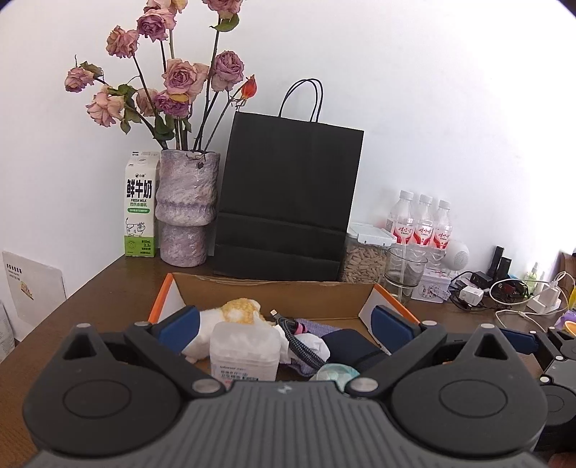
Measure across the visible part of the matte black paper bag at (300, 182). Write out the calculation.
Physical span ≈ 25.0 cm
Edge pixels: (224, 169), (353, 191)
Span in the image = √((353 - 224)² + (191 - 169)²) = 131 px
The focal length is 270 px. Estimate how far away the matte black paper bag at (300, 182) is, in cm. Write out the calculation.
Depth = focal length × physical span / span in the image = 270 × 25.0 / 131 = 51.5 cm
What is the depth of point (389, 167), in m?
0.604
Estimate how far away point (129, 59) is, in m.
0.495
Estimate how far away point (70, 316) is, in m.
0.302
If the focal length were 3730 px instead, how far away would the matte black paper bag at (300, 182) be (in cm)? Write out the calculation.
Depth = focal length × physical span / span in the image = 3730 × 25.0 / 131 = 711.8 cm
